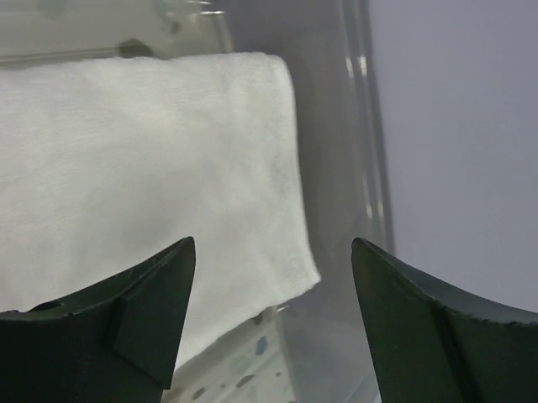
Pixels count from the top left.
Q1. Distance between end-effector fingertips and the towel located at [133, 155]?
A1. 9.2 cm

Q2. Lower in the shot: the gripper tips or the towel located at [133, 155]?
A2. the gripper tips

